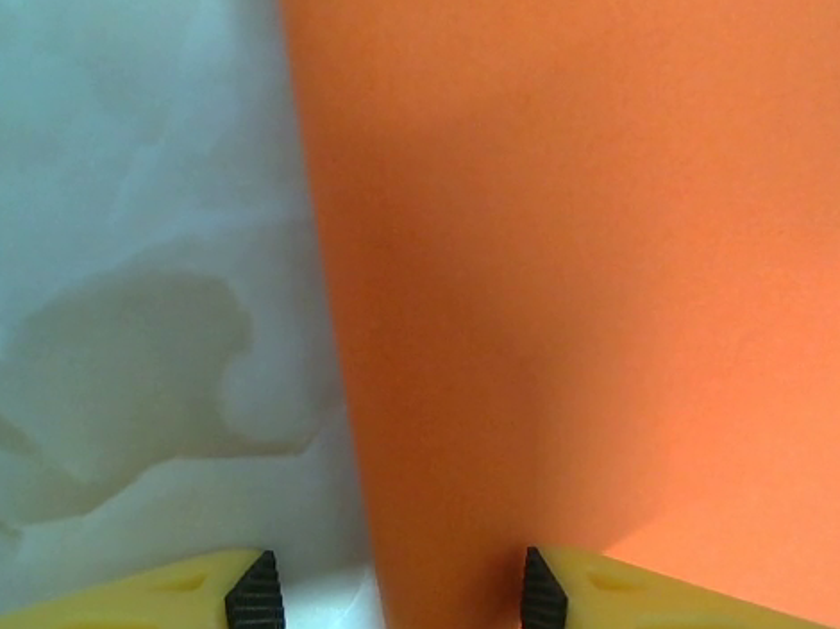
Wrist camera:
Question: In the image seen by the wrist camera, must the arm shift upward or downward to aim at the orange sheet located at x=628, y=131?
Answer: Up

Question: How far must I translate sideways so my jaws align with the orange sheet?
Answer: Right 28 millimeters

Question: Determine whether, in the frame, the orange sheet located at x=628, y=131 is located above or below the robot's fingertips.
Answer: Above

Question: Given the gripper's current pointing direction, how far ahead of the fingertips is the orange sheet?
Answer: 18 millimeters

